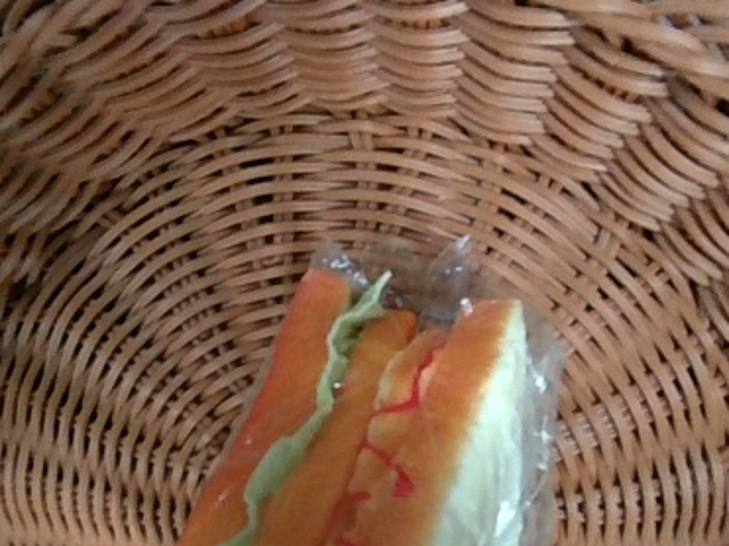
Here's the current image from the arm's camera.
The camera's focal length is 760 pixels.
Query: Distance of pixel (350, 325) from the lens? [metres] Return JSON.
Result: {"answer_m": 0.164}
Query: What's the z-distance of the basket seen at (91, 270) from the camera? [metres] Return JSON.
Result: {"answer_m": 0.205}
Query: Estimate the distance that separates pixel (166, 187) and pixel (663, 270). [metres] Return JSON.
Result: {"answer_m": 0.127}
